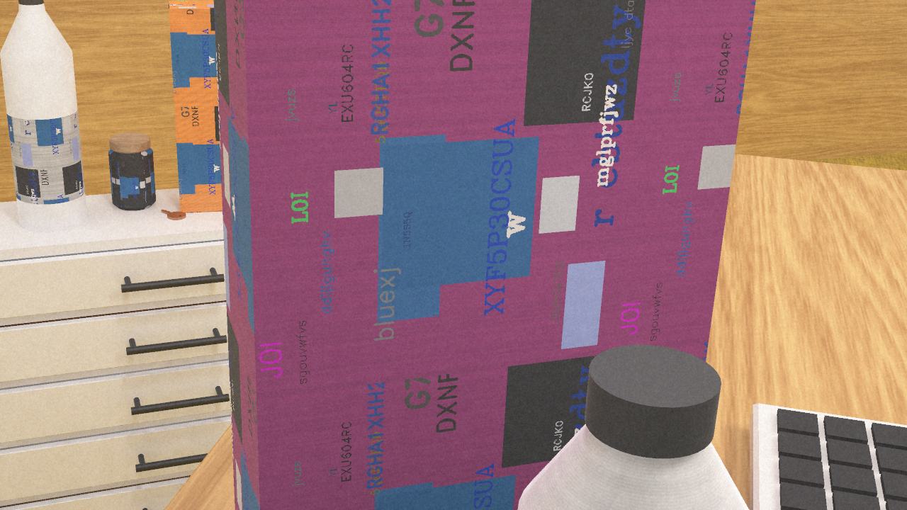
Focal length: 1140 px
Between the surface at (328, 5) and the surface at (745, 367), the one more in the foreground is the surface at (328, 5).
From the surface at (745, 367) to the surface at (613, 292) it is 8.7 inches.
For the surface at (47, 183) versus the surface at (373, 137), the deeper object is the surface at (47, 183).
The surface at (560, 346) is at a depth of 14.0 inches.
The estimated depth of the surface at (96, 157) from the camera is 109.5 inches.
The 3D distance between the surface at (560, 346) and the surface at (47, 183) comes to 50.0 inches.
